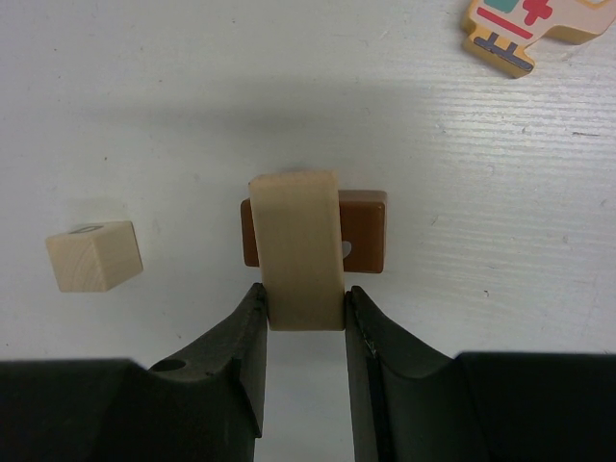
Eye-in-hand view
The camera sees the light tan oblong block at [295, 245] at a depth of 13.4 centimeters.
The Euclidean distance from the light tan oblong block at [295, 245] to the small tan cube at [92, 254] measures 11.2 centimeters.
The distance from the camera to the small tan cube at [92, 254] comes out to 18.2 centimeters.
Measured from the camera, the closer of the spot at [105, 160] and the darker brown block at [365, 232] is the darker brown block at [365, 232].
